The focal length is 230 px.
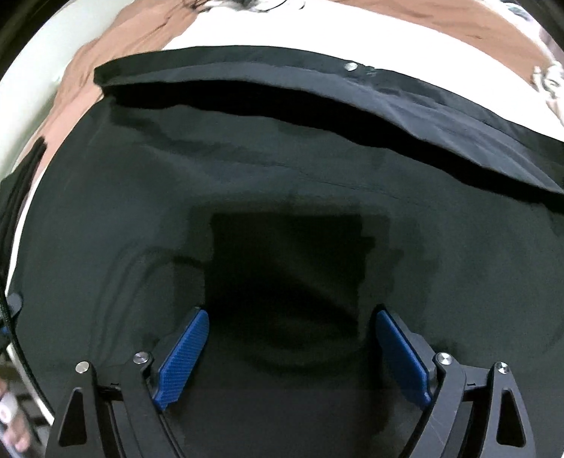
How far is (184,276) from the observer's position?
0.120 meters

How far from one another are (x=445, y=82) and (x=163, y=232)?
340 mm

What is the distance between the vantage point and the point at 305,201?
0.422 ft

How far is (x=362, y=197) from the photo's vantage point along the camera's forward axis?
0.417ft

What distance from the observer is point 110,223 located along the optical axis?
0.138 meters

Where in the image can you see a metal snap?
(349, 67)

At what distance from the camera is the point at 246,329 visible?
0.108 meters

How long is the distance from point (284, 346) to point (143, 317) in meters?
0.084

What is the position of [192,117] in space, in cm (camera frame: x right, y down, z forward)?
(-7.1, -9.1, 16.2)

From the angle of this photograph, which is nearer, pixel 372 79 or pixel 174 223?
pixel 174 223

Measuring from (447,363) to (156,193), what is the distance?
184 millimetres

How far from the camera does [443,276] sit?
4.19 inches

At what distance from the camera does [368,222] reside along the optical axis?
122 mm

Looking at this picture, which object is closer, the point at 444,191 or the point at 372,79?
the point at 444,191

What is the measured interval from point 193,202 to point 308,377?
11.8 cm

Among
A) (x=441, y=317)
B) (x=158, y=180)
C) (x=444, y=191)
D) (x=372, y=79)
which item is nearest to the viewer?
(x=441, y=317)

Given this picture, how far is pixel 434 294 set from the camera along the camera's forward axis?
0.104m

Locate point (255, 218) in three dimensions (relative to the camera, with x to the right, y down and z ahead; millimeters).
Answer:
(-14, -6, 127)
